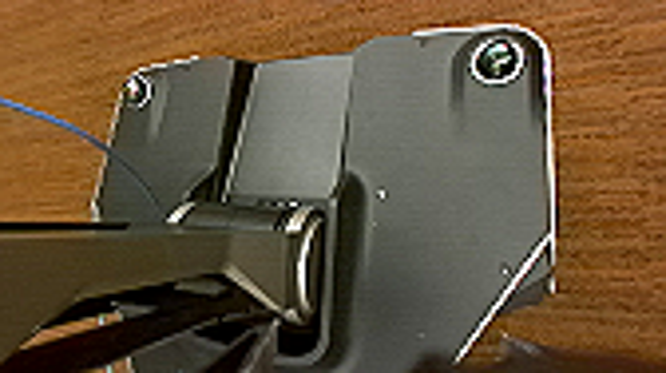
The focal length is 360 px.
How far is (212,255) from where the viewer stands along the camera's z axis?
0.270 metres

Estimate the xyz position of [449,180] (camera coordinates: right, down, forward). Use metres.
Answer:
(0.136, -0.007, 0.413)

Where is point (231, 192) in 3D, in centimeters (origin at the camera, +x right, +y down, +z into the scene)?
(-14.8, 0.9, 53.1)

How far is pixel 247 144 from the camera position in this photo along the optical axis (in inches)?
21.48

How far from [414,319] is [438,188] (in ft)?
0.494

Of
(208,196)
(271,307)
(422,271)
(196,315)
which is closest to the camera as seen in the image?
(196,315)

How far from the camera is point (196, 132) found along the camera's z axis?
543 mm

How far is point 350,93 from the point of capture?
473 millimetres

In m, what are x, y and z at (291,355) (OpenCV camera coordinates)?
(-0.046, 0.190, 0.404)

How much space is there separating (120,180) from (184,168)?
129 millimetres

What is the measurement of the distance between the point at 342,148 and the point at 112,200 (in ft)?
1.266

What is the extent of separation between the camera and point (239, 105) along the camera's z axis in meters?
0.552

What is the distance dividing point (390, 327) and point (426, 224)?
0.405 ft

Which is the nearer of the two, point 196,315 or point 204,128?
point 196,315

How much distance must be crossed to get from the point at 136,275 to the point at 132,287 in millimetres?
10

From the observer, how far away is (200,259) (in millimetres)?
260

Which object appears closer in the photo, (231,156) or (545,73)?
(545,73)

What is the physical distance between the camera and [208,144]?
0.531 m

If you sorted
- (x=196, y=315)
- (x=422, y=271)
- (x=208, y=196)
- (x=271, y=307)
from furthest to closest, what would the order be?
(x=208, y=196) → (x=422, y=271) → (x=271, y=307) → (x=196, y=315)

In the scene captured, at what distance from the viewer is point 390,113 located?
44.9 centimetres

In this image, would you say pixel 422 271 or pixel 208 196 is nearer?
pixel 422 271

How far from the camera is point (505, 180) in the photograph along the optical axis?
1.299ft

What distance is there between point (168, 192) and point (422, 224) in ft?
1.212
